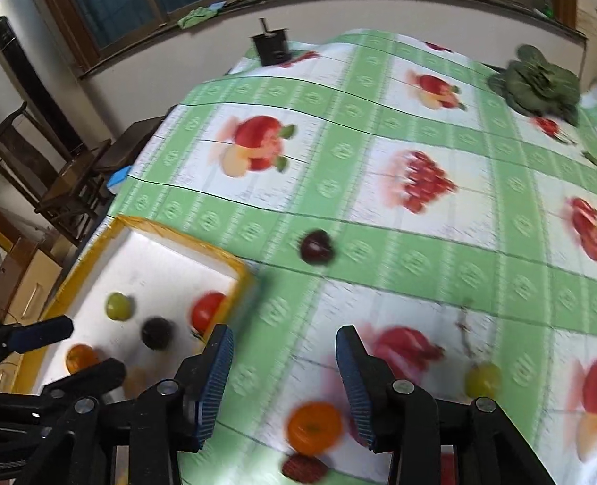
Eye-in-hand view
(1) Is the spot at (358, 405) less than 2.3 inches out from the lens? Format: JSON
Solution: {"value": false}
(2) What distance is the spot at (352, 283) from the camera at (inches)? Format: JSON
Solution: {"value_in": 8.8}
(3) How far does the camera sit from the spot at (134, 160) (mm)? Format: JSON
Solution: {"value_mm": 1108}
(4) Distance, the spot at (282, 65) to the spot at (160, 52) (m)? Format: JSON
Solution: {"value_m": 1.303}
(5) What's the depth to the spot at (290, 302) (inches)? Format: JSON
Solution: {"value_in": 8.9}
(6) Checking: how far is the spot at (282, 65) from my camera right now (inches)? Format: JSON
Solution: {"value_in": 14.4}
